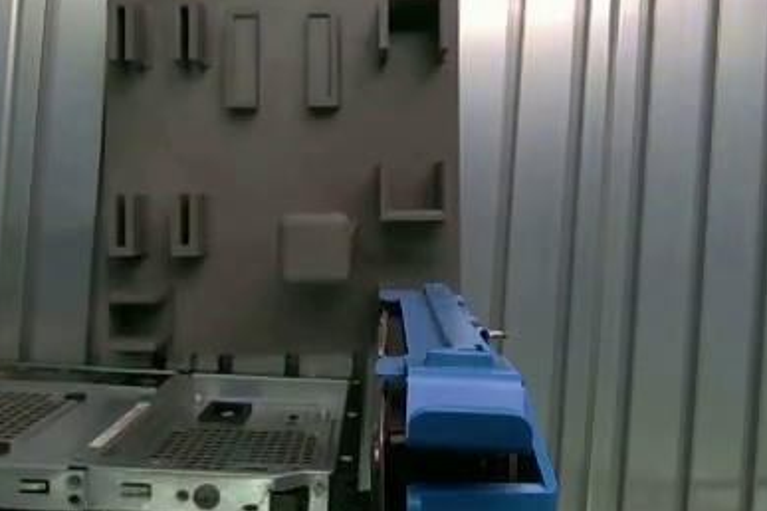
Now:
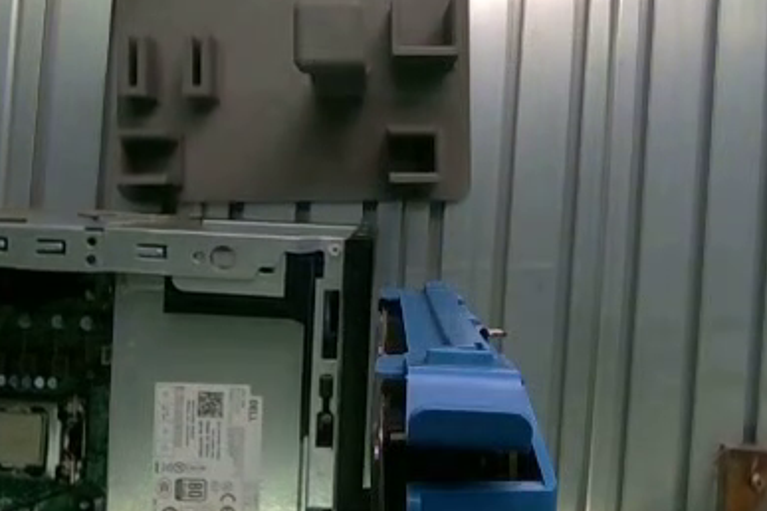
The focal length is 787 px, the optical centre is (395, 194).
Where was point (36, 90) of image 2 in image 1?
[24, 240]
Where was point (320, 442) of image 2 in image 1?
out of view
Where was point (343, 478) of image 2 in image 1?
out of view
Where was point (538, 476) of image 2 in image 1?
on the gripper
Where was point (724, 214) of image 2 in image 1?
[716, 362]
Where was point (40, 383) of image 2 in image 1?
out of view
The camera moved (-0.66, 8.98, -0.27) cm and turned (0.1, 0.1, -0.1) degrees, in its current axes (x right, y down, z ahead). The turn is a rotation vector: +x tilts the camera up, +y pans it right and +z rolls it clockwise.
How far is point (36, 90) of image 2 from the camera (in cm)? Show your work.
Same point in image 1: (24, 240)
Lens distortion: small
Without the rotation = (24, 240) rotated by (-0.1, -0.1, 0.1) degrees = (22, 241)
Parallax in y = 241 - 90 = 151 px
Pixels from centre = 241 - 194 = 47 px
Depth = (focal length × move down - pixels from centre × move ahead) / parallax = (787 × 8.98 - 47 × (-0.27)) / 151 = (7067.26 - (-12.69)) / 151 = 7079.95 / 151 = 46.9 cm
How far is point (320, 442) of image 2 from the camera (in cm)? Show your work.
Same point in image 1: out of view, so can't triangulate
Estimated depth ≈ 29.9 cm
